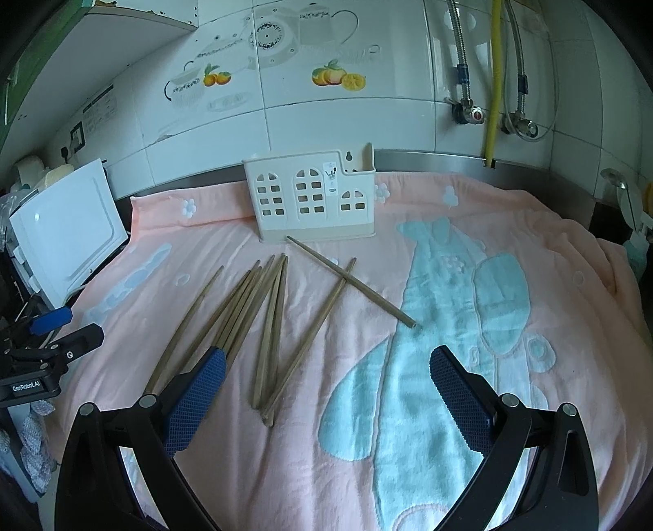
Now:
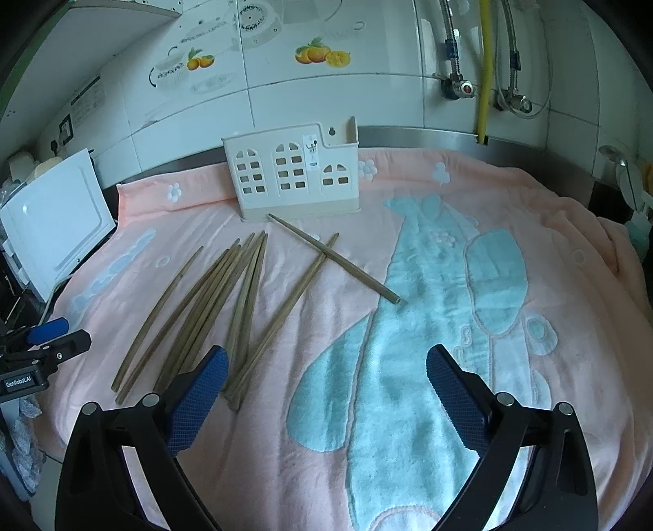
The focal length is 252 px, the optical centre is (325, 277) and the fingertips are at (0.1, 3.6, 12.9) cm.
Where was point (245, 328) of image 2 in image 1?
[273, 351]
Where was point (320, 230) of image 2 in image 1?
[337, 254]
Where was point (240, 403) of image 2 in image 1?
[274, 420]
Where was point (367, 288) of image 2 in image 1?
[386, 313]
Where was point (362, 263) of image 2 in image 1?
[380, 288]
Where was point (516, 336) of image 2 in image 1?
[519, 356]
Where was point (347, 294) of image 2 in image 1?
[368, 318]
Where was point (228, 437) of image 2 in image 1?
[265, 451]
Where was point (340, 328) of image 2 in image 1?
[363, 350]
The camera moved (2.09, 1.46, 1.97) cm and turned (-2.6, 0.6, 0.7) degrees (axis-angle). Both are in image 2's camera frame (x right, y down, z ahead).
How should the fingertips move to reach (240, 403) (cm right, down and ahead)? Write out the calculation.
In image 1: (274, 420)
Lens distortion: too large to triangulate
Estimated depth ≈ 16.1 cm
Right of the camera ≈ -6.3 cm
Down from the camera ≈ 9.2 cm
From the fingertips = (right, down, depth) - fingertips = (-6.3, 9.2, 16.1) - (0.1, 3.6, 12.9) = (-6.4, 5.6, 3.2) cm
Between the fingers? no
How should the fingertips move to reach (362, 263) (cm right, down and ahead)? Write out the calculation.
In image 1: (380, 288)
Lens distortion: small
Corrected for the turn = (380, 288) rotated by (2.6, -0.6, -0.7) degrees = (377, 276)
Shift in x = 377 - 362 = 15 px
Pixels from centre = 377 - 325 = 52 px
Depth = (focal length * move right - pixels from centre * move ahead) / shift = (252 * 2.09 - 52 * 1.97) / 15 = (526.68 - 102.44) / 15 = 424.24 / 15 = 28.3 cm
Right of the camera = (x - centre x) * depth / focal length = (362 - 325) * 28.3 / 252 = 4.2 cm
Down from the camera = (y - centre y) * depth / focal length = (263 - 277) * 28.3 / 252 = -1.6 cm
From the fingertips = (right, down, depth) - fingertips = (4.2, -1.6, 28.3) - (0.1, 3.6, 12.9) = (4.1, -5.2, 15.4) cm
Between the fingers? no
